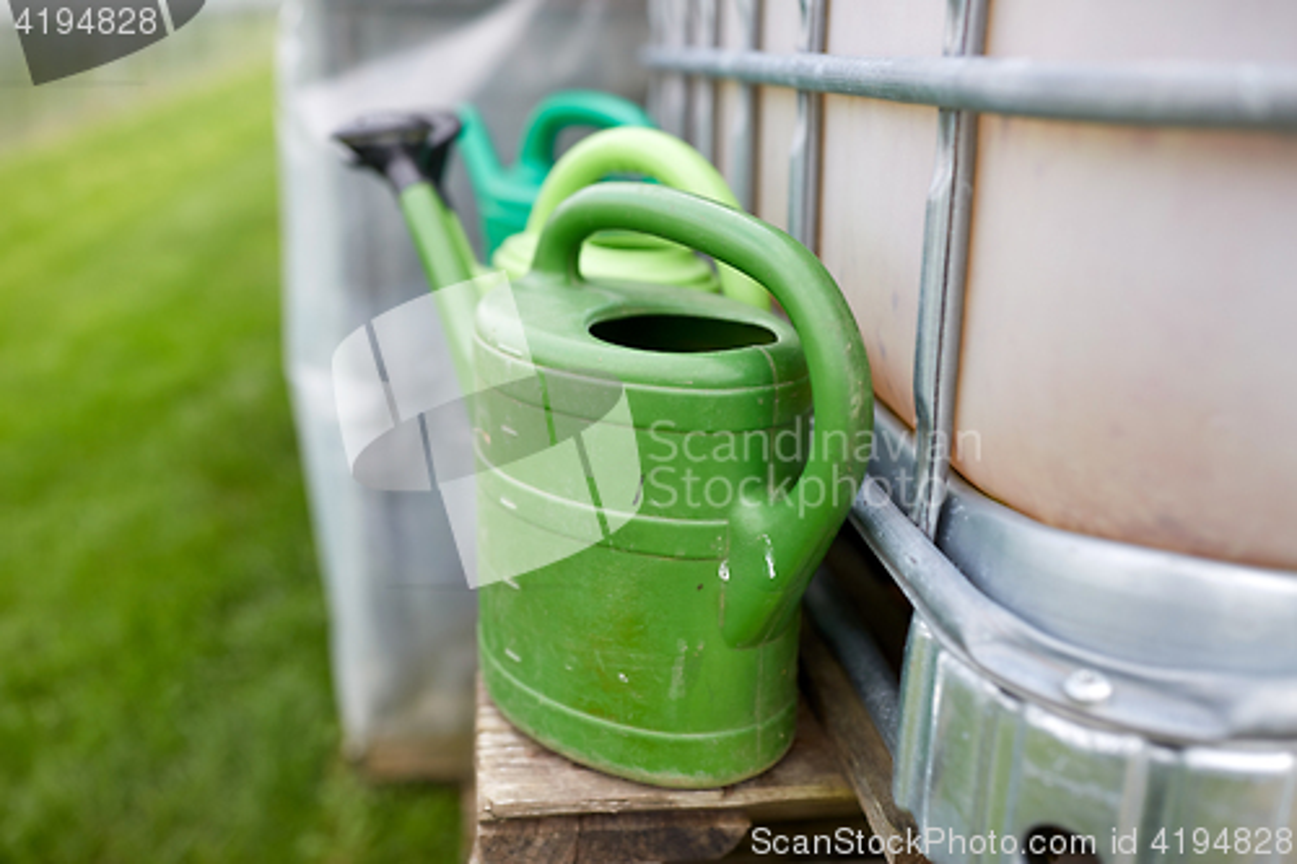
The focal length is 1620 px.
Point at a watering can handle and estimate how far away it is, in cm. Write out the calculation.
Position in the image: (833, 380)
Opposite edges: (678, 193), (818, 561)
Span in the image = √((818 - 678)² + (561 - 193)²) = 394 px
Actual span ≈ 22.9 cm
Depth = focal length × actual span / span in the image = 1620 × 22.9 / 394 = 94.2 cm
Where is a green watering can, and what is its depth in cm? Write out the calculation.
Position in the image: (647, 476)
Opposite edges: (595, 190), (704, 787)
Span in the image = √((704 - 595)² + (787 - 190)²) = 607 px
Actual span ≈ 37.1 cm
Depth = focal length × actual span / span in the image = 1620 × 37.1 / 607 = 99.0 cm
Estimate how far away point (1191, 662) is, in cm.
79.7
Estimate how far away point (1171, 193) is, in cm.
77.2
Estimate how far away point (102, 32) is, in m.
1.39
